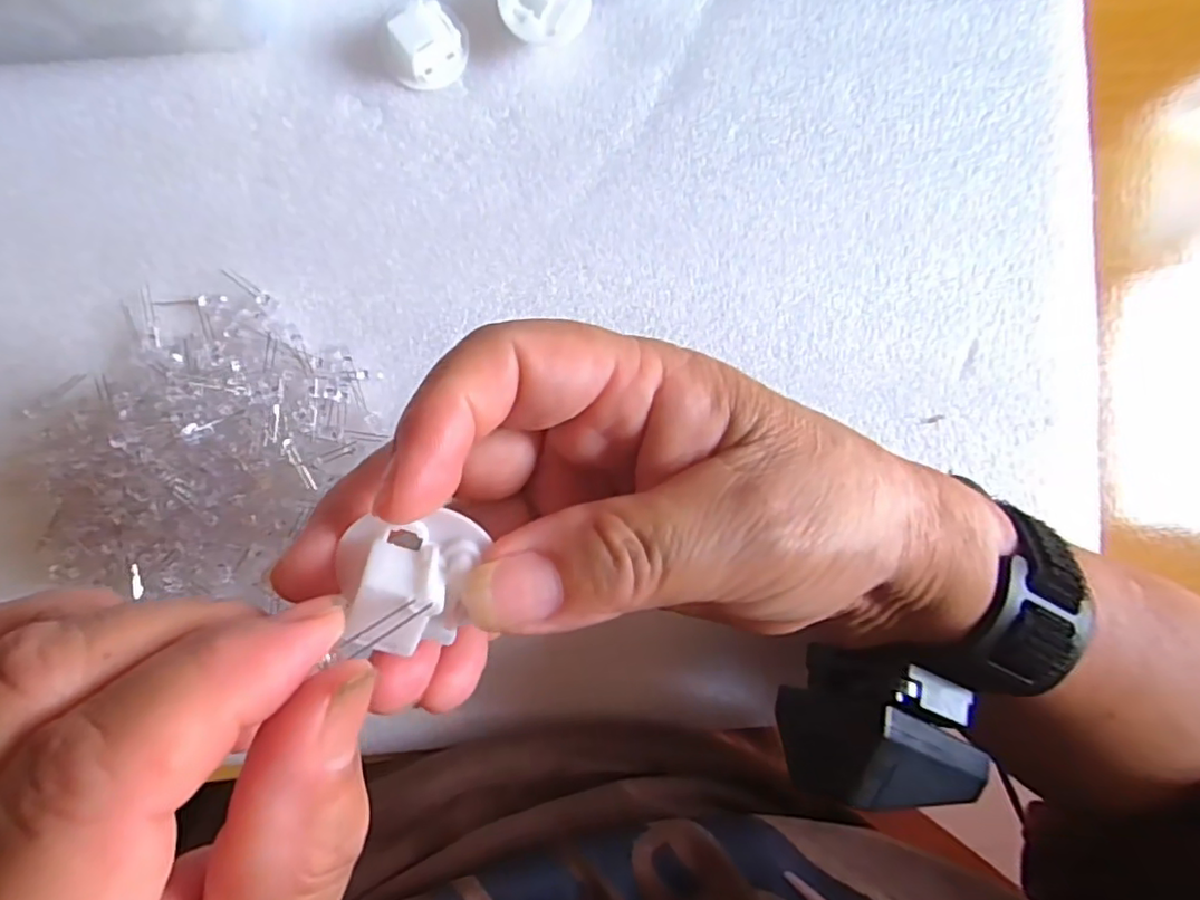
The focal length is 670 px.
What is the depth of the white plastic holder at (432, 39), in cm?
24.6
